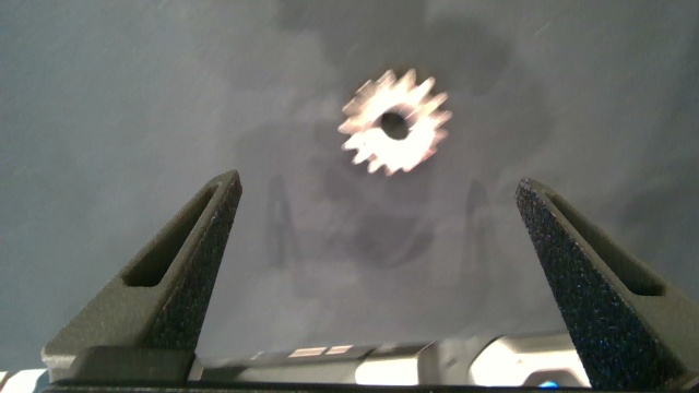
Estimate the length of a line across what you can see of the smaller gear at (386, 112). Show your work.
Physical span ≈ 4.0 cm
Edge pixels: (364, 84), (424, 159)
Apparent span = √((424 − 364)² + (159 − 84)²) = 96 px
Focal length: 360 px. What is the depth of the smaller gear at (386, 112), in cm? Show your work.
Depth = focal length × physical span ÷ apparent span = 360 × 4.0 ÷ 96 = 15.0 cm
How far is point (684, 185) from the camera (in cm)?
18.6
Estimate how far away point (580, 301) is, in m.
0.090
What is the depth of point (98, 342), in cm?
6.3
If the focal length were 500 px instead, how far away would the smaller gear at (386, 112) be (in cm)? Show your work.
Depth = focal length × physical span ÷ apparent span = 500 × 4.0 ÷ 96 = 20.8 cm
